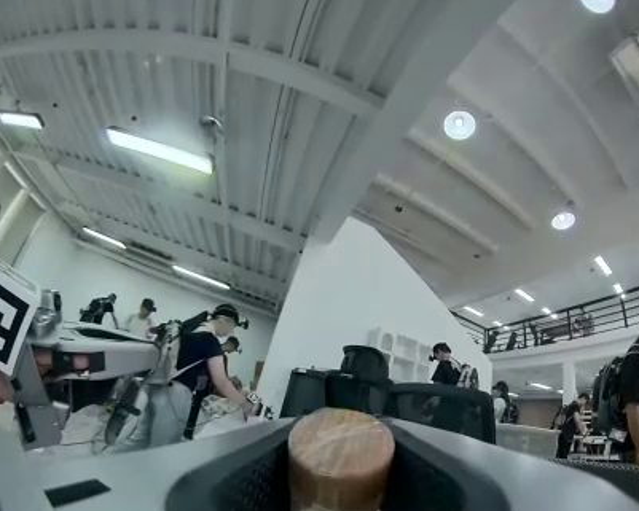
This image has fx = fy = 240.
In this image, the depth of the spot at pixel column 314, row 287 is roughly 8.3 ft.
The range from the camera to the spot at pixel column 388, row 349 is 9.8 ft.
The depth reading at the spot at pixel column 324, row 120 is 5.7 ft.
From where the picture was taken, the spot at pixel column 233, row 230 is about 10.9 ft away.
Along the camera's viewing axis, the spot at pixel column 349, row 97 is 4.5 ft out.
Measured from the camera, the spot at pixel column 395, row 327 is 10.8 ft away.
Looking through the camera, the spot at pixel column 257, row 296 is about 16.0 ft away.
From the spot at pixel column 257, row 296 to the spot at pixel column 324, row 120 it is 12.8 ft.
